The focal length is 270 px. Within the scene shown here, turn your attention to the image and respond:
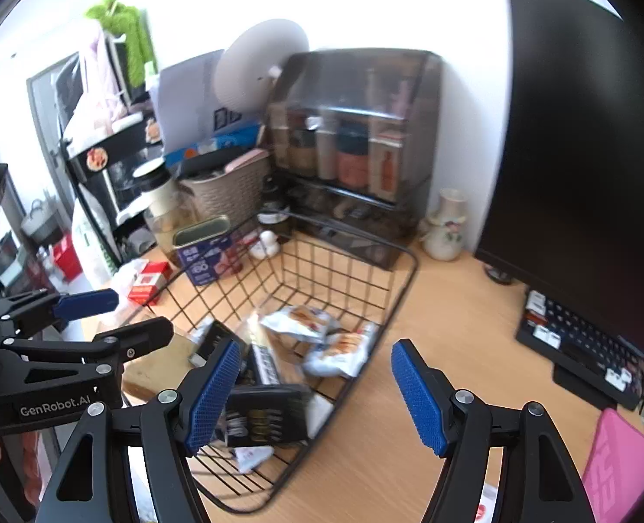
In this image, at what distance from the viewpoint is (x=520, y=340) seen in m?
0.280

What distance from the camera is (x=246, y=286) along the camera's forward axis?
1.319 feet

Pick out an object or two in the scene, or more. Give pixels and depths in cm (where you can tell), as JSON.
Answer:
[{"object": "basket", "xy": [402, 280]}, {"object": "black tissue pack", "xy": [268, 414], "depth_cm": 17.3}]

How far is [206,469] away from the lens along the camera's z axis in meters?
0.198

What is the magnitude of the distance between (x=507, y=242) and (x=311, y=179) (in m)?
0.296

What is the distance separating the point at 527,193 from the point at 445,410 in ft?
0.777

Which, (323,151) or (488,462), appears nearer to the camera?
(488,462)

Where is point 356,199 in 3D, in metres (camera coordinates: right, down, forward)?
(0.049, -0.088, 0.372)

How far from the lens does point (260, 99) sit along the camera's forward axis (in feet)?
1.368

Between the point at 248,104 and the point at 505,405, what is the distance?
608 mm

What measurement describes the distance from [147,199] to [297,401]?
0.430 meters

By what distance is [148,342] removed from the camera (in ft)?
0.378

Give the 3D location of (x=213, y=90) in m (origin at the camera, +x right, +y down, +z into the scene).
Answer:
(-0.175, -0.284, 0.348)

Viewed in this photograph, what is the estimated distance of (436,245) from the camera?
407 millimetres

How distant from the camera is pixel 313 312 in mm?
285

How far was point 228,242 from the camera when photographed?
382 mm

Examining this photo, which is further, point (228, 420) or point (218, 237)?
point (218, 237)

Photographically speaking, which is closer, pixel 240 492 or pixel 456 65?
pixel 240 492
